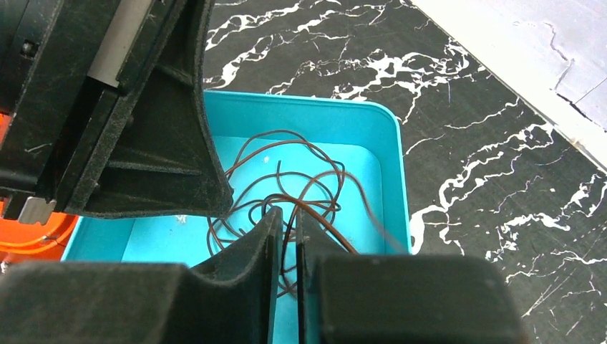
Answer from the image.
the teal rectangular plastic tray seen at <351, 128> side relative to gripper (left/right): right
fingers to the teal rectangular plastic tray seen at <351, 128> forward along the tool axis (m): 0.098
